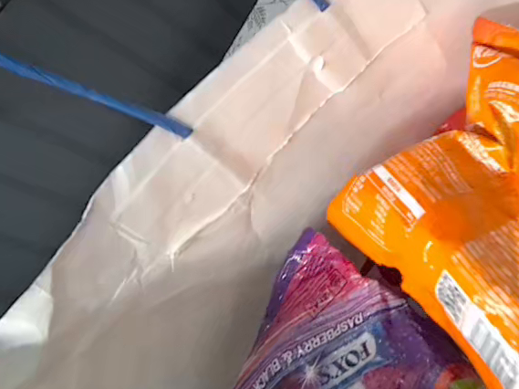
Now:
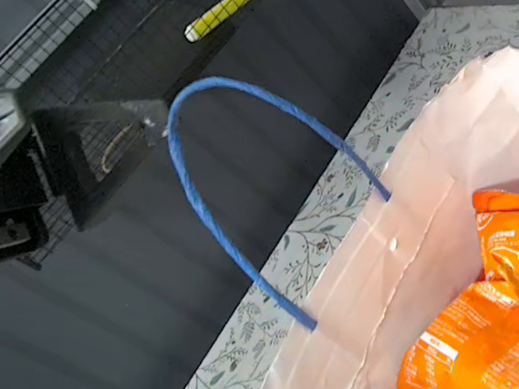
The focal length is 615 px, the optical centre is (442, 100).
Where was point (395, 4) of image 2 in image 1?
out of view
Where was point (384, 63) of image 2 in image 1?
out of view
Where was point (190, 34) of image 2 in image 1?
out of view
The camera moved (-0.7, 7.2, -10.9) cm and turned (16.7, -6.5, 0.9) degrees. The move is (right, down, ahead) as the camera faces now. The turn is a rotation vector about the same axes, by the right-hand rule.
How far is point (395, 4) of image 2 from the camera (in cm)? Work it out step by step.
In image 1: out of view, so can't triangulate
Depth by eye ≈ 100.5 cm
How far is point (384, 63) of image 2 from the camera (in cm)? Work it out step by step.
In image 1: out of view, so can't triangulate
Depth by eye ≈ 100.0 cm
